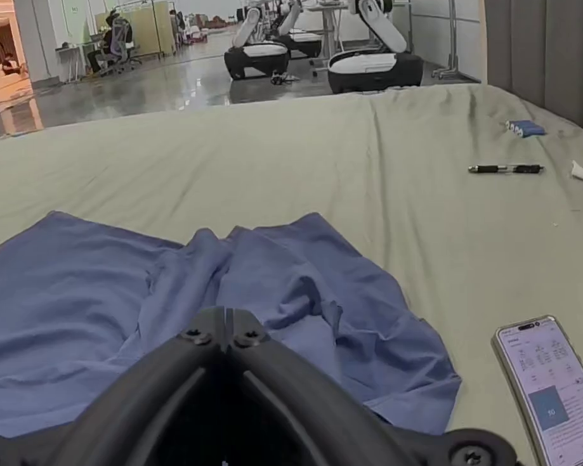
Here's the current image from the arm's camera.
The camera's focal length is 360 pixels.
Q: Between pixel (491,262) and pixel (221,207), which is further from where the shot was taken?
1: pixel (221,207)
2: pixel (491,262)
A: 1
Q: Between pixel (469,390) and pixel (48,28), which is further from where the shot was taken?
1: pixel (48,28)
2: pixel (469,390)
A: 1
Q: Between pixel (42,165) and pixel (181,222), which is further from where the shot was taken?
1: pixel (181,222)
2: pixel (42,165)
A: 2
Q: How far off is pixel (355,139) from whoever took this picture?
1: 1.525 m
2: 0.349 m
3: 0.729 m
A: 3
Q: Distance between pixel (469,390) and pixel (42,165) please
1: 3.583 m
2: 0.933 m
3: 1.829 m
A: 2
